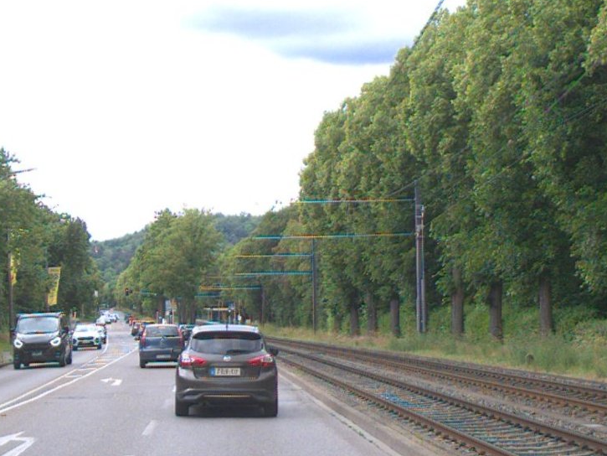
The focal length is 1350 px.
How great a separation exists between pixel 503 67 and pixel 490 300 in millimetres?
13380

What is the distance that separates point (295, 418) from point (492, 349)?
1222 inches

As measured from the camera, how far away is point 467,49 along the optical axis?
168ft

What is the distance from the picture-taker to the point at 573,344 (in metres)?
41.4

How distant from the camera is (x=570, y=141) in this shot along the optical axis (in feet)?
139

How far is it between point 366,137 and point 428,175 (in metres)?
8.68

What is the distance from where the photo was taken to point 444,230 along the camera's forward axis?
220 feet

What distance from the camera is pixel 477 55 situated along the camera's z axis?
5029 centimetres

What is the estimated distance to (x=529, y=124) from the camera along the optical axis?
141ft

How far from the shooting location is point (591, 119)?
149 feet

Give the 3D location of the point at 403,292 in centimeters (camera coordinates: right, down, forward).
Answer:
(553, 339, 7458)

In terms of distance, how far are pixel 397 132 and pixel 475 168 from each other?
52.3 feet

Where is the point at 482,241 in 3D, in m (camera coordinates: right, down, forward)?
(7.42, 0.55, 56.51)

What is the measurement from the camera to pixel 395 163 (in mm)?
67146

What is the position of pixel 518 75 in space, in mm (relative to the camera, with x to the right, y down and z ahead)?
(6815, -4594, 43674)

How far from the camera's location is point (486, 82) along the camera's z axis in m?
51.3
